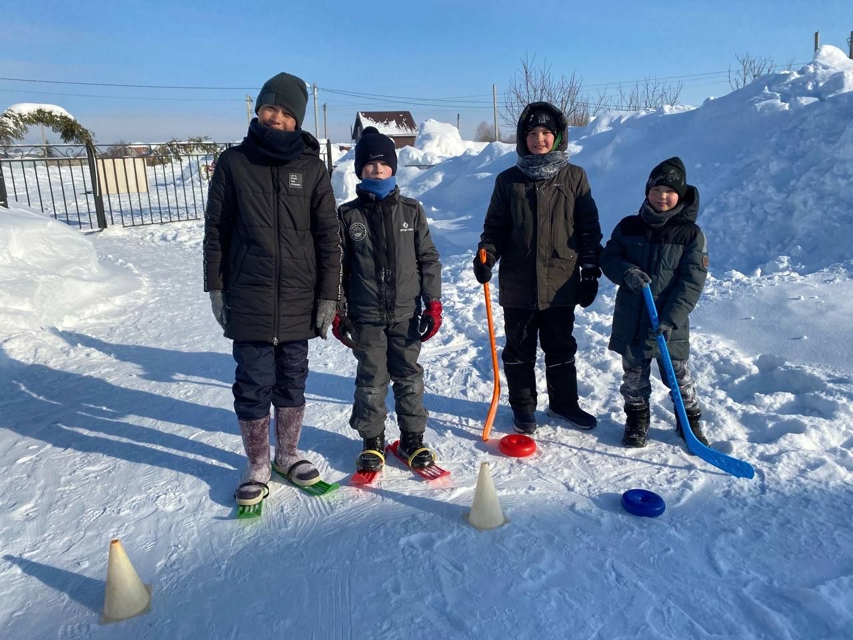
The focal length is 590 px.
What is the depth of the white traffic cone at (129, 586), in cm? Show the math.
Opposite edges: (118, 539), (109, 623)
Actual size ≈ 30.6 cm
Size in the image = sqrt((118 - 109)^2 + (623 - 539)^2) = 84 px
Depth = focal length * actual size / size in the image = 590 * 30.6 / 84 = 214.9 cm
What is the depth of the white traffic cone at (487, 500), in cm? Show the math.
Opposite edges: (482, 462), (501, 526)
Actual size ≈ 29.7 cm
Size in the image = sqrt((501 - 482)^2 + (526 - 462)^2) = 67 px
Depth = focal length * actual size / size in the image = 590 * 29.7 / 67 = 261.5 cm
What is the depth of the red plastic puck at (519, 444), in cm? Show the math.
Opposite edges: (498, 446), (536, 446)
Actual size ≈ 21.8 cm
Size in the image = 536 - 498 = 38 px
Depth = focal length * actual size / size in the image = 590 * 21.8 / 38 = 338.5 cm
